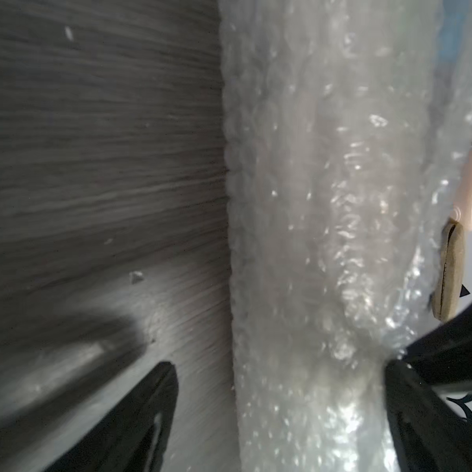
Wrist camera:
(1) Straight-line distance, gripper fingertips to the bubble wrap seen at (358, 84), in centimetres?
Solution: 9.2 cm.
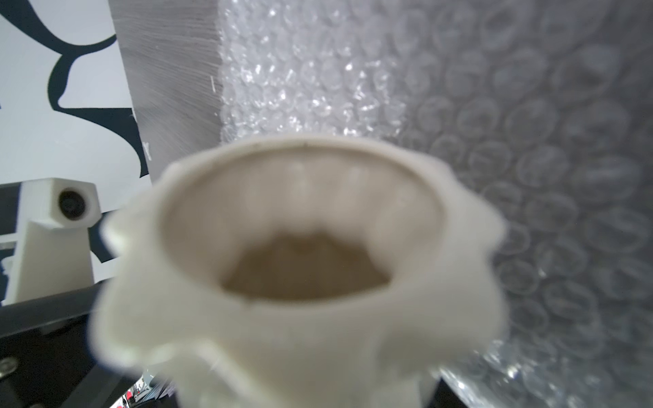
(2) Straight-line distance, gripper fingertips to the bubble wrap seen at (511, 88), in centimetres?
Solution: 9.8 cm.
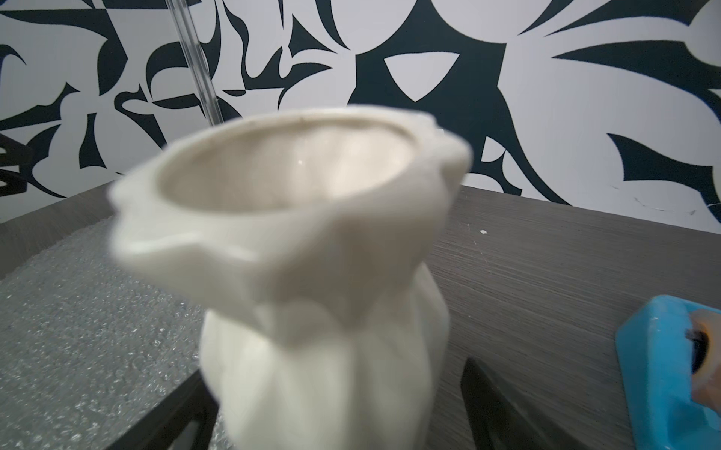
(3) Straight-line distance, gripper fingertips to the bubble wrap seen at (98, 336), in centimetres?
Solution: 27.6 cm.
